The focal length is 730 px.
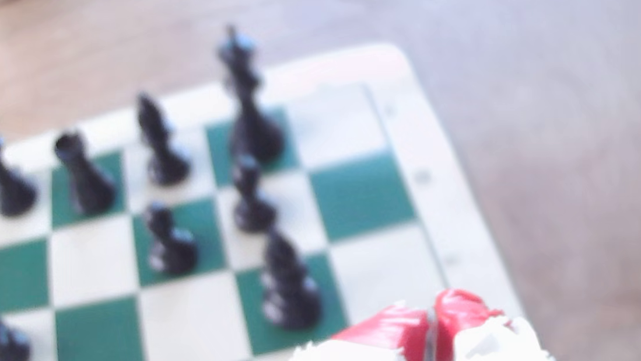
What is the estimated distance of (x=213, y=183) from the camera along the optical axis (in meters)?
0.303

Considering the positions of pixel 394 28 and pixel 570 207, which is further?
pixel 394 28

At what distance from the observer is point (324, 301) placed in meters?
0.264

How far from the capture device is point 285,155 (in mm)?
311

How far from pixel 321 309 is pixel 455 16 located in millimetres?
187

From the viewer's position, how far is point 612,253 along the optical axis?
267 millimetres

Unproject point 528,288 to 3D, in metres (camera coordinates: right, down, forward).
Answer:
(0.078, 0.041, 0.261)

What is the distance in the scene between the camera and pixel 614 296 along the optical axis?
255mm

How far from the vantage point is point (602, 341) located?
0.244m

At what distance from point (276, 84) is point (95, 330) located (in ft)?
0.483

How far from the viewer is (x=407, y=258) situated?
0.896 ft

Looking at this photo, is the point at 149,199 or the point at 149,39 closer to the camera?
the point at 149,199

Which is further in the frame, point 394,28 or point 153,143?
point 394,28

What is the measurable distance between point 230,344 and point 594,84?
211 millimetres

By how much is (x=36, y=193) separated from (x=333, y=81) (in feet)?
0.492

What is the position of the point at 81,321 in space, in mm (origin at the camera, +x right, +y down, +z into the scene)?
(-93, 55, 261)

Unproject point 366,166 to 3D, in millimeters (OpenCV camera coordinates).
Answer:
(19, -6, 304)

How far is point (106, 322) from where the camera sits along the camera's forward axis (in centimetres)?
26.1

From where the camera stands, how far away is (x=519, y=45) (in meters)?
0.350

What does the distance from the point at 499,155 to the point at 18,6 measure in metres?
0.308

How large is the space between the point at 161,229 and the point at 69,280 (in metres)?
0.049
